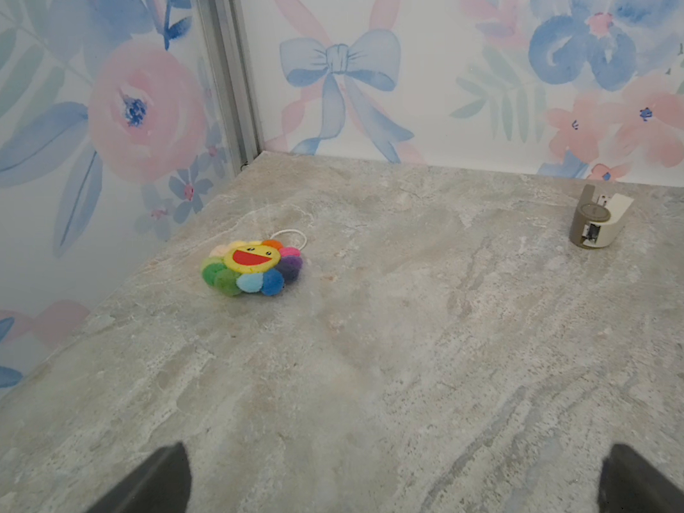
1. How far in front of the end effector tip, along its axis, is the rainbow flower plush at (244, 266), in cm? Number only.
19.8
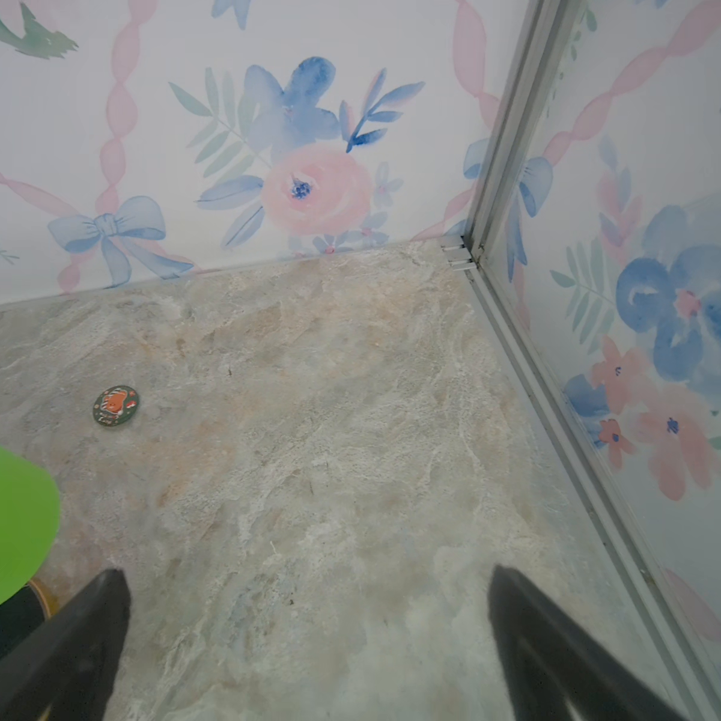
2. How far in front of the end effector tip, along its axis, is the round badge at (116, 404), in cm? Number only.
32.3
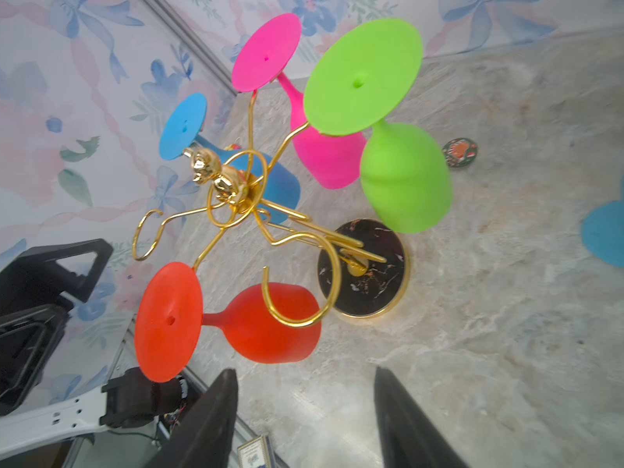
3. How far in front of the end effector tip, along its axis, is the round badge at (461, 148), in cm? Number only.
37.7
